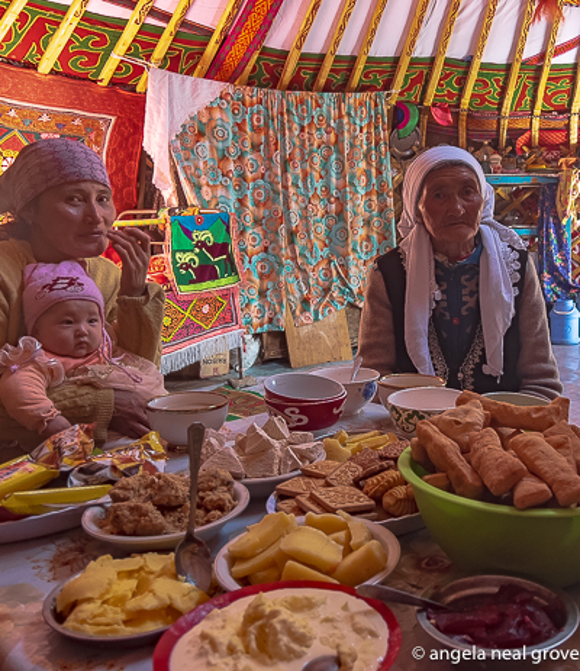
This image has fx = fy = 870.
depth reading for the white bowl at x=376, y=578 ... 81cm
true-size winner the fried dough pastry at x=521, y=412 vs the white bowl at x=376, y=578 ... The white bowl
